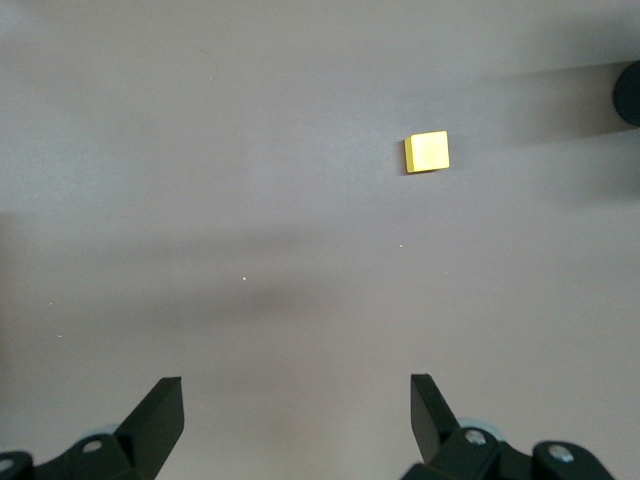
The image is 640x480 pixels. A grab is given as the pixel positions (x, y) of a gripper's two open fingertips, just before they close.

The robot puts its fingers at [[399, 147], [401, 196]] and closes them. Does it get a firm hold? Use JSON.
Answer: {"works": false, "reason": "slips"}

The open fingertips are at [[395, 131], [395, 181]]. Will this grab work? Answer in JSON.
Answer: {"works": false, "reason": "misses"}

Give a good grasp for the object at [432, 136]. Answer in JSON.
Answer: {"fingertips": [[395, 155], [452, 148]]}

